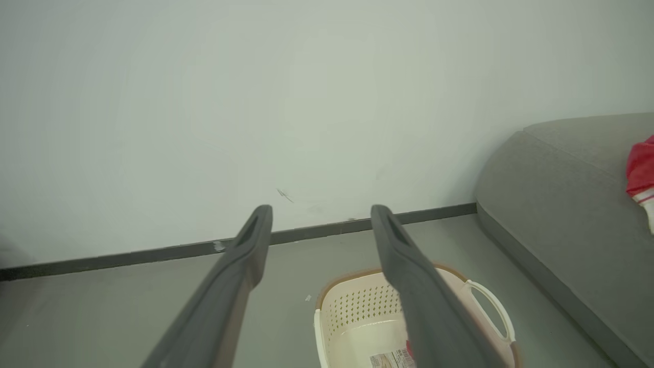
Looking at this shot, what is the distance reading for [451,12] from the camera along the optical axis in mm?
475

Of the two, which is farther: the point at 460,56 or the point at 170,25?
the point at 460,56

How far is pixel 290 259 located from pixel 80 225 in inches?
20.60

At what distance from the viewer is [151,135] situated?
0.501 m

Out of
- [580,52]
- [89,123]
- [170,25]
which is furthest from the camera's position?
[580,52]

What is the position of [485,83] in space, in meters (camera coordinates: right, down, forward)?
(0.366, -0.222, 0.571)

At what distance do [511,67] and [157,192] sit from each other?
2.856ft

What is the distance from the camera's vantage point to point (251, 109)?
1.677 feet

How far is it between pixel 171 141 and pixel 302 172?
0.291 metres

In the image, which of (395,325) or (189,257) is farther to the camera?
(189,257)

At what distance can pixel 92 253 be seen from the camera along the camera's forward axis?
0.634 metres

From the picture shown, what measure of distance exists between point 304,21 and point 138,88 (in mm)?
331

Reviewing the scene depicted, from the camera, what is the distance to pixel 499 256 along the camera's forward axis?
0.672m

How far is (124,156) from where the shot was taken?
1.686ft

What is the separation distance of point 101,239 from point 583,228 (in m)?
1.063

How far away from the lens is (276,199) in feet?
2.132

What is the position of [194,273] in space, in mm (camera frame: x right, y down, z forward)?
(-344, 245, 638)

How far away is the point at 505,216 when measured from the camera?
603 mm

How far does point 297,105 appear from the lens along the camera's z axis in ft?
1.723

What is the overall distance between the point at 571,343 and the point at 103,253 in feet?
3.679

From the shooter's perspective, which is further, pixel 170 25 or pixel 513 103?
pixel 513 103

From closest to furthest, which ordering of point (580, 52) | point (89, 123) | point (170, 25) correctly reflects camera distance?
point (170, 25), point (89, 123), point (580, 52)

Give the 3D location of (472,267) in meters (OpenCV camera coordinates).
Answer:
(0.380, 0.233, 0.648)
